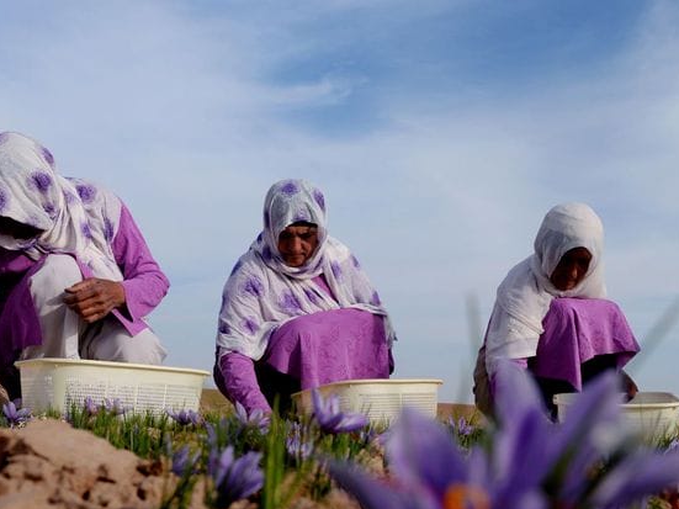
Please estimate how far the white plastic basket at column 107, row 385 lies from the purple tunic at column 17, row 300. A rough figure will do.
about 0.7m

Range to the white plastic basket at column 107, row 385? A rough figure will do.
about 3.1m

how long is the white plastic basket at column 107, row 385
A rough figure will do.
about 0.5m

